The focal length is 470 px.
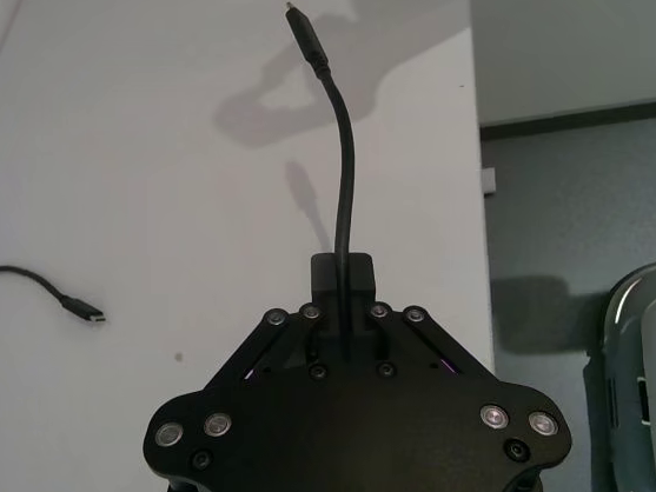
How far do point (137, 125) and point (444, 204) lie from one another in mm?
266

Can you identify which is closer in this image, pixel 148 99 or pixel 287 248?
pixel 287 248

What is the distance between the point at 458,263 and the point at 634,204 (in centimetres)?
106.5

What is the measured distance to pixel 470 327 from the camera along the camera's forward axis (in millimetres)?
238

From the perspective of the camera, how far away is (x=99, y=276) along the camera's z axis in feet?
1.00

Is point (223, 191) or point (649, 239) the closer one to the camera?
point (223, 191)

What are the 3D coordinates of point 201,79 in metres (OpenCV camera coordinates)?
(-0.110, -0.146, 0.402)

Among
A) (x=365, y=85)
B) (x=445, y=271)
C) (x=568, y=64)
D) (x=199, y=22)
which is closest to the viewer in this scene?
(x=445, y=271)

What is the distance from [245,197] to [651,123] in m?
1.27

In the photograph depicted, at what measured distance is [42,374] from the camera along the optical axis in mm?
274

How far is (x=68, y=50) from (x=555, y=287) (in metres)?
1.00

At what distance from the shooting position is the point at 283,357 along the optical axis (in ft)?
0.45

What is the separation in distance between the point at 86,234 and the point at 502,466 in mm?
316

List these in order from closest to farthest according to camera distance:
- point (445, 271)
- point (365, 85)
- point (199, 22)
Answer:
point (445, 271) → point (365, 85) → point (199, 22)

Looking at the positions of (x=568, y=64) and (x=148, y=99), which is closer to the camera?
(x=148, y=99)

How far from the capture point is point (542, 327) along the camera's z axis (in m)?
1.00

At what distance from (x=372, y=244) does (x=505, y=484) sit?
7.51 inches

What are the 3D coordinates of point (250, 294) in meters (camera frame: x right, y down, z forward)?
(-0.046, 0.029, 0.273)

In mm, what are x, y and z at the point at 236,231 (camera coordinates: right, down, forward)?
(-60, -10, 301)

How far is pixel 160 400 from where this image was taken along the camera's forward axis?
0.25 meters

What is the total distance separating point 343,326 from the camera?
0.15 meters

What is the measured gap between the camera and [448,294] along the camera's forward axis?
0.25m

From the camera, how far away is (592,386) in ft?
3.06
